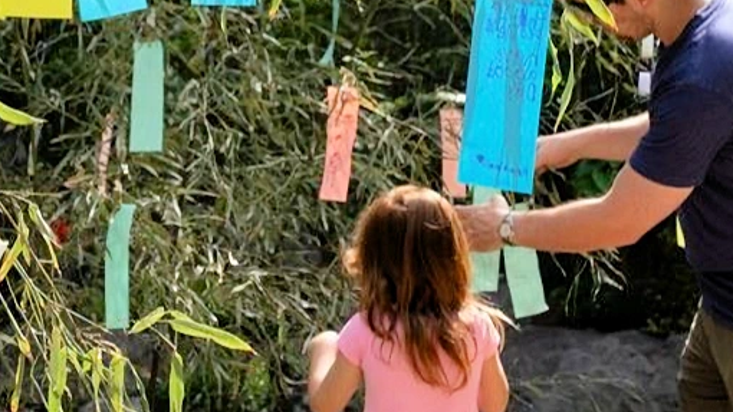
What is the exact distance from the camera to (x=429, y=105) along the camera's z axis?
5.41 m

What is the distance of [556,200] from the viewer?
422cm

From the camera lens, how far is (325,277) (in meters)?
3.92

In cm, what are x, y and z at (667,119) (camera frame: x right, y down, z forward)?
(45, -13, 293)

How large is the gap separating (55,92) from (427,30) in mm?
3253

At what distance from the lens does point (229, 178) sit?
3.85 metres

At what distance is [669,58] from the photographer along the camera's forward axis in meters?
3.01

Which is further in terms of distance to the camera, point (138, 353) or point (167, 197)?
point (138, 353)

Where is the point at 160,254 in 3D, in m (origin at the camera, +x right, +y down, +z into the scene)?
(-0.38, 0.09, 3.55)

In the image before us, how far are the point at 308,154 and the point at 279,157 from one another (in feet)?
0.32

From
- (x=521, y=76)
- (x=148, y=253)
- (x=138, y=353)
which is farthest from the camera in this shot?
(x=138, y=353)

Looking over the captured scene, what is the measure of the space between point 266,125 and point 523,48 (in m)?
1.09

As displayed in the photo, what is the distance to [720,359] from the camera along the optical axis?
315 cm

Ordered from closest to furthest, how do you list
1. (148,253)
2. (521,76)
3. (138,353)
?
(521,76), (148,253), (138,353)

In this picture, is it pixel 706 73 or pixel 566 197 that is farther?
pixel 566 197

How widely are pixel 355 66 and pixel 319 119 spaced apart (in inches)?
11.5

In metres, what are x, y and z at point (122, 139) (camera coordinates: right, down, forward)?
(-0.47, -0.13, 3.68)

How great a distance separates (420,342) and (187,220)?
2.18ft

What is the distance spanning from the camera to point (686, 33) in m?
3.00

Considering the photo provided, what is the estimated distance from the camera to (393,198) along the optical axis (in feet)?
10.9

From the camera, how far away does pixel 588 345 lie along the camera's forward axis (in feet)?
28.3

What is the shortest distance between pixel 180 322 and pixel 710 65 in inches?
55.0

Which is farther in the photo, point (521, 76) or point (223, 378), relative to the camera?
point (223, 378)
